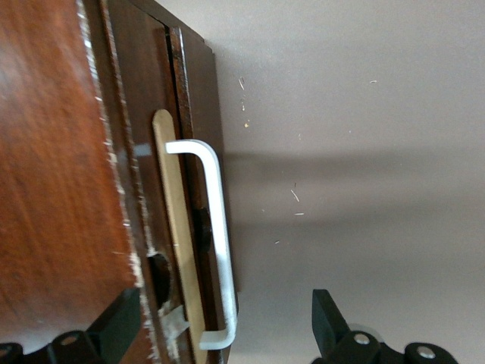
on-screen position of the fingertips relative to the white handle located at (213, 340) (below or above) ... above
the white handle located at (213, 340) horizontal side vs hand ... left
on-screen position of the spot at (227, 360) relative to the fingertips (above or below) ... below
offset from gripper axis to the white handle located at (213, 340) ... 1 cm left, 6 cm down
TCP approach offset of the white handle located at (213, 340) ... 5 cm
